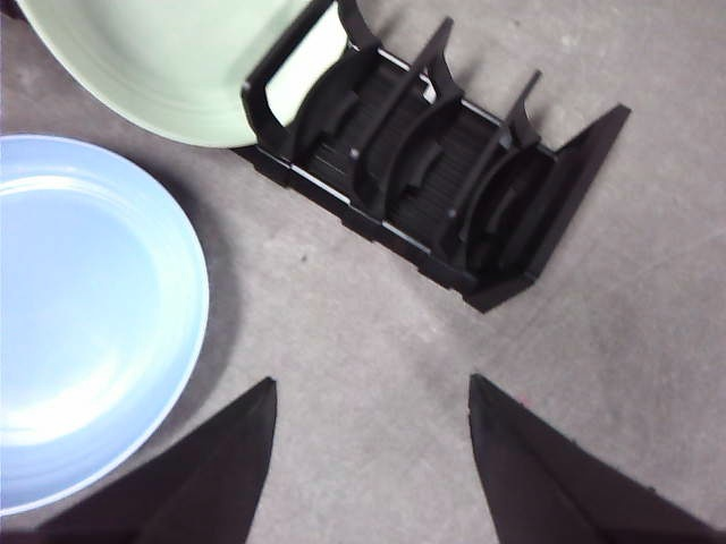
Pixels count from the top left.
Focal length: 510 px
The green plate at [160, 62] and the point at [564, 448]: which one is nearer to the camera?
Looks like the point at [564, 448].
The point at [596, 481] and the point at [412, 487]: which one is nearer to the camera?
Looks like the point at [596, 481].
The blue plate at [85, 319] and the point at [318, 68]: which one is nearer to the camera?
Looks like the blue plate at [85, 319].
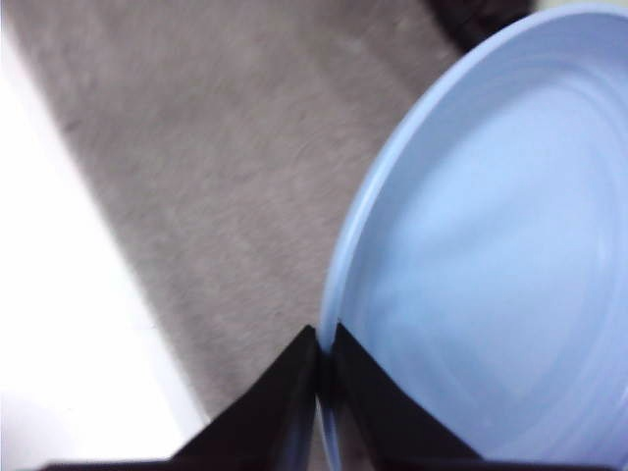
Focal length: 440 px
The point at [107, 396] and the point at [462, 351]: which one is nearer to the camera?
Looks like the point at [462, 351].
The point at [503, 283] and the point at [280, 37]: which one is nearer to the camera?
Looks like the point at [503, 283].
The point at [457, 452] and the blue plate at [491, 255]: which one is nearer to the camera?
Looks like the point at [457, 452].
